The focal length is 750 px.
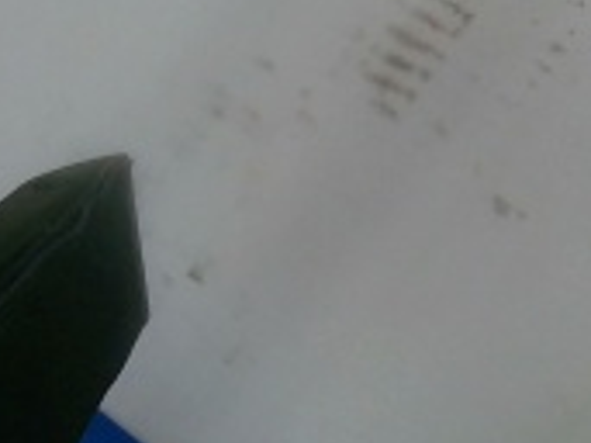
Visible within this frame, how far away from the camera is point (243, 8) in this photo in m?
0.347

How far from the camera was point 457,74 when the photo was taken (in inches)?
12.93

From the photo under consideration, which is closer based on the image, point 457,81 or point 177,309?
point 457,81

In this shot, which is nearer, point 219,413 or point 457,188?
point 457,188

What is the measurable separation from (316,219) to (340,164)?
0.028m

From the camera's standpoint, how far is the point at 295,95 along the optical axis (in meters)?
0.345

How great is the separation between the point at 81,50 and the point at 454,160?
0.602ft

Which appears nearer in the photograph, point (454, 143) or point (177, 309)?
point (454, 143)

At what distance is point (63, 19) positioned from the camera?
14.39 inches

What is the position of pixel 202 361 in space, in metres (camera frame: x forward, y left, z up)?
(0.363, 0.042, -0.064)

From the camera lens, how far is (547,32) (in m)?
0.319

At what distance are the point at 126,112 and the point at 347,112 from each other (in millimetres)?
105

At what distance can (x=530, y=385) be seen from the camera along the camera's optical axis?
33.2 centimetres

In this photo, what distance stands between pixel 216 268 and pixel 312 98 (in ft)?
0.297

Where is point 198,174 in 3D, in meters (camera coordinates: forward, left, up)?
(0.357, 0.044, 0.022)

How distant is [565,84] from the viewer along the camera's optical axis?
0.319 metres

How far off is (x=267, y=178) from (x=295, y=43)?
63mm

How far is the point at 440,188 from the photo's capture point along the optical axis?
334 millimetres

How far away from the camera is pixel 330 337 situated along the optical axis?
1.146 ft

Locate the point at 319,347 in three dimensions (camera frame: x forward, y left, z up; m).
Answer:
(0.351, -0.012, -0.057)

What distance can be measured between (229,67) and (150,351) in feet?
0.451
